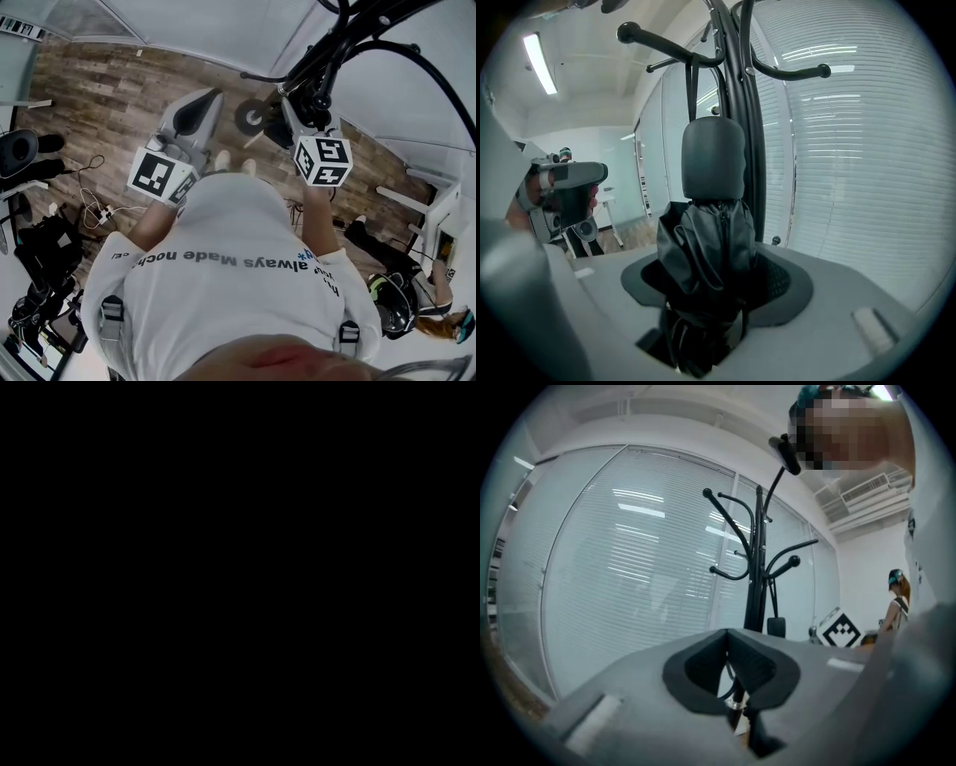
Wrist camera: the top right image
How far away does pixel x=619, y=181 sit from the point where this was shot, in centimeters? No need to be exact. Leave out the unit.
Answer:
254
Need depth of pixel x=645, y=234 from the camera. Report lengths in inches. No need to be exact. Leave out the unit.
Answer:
90
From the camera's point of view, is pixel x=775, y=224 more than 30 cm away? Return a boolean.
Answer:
true
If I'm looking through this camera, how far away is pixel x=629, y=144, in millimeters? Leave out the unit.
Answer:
2644
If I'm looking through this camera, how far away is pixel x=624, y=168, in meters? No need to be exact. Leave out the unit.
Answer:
2.63
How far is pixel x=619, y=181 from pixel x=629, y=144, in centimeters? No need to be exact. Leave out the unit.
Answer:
109
